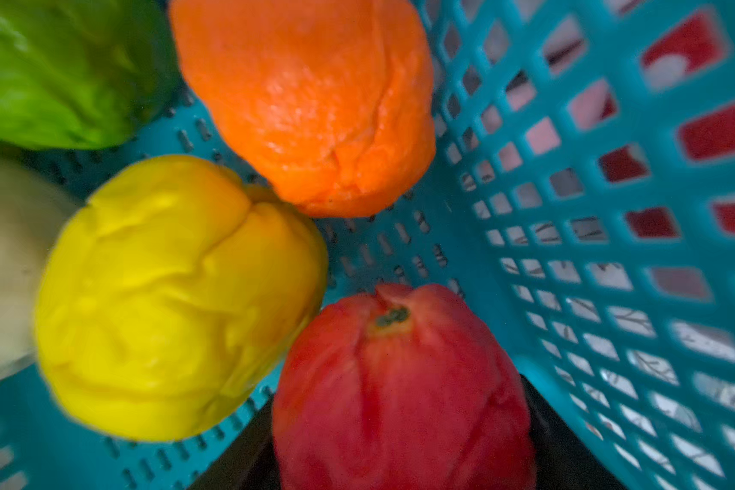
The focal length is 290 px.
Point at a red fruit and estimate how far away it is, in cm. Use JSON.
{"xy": [401, 410], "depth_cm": 5.7}
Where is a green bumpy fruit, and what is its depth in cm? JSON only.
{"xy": [90, 76], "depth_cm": 7.7}
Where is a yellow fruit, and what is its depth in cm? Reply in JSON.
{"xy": [184, 278], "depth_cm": 6.1}
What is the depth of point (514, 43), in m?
0.059
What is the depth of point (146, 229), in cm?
6.2
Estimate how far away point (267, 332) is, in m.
0.073
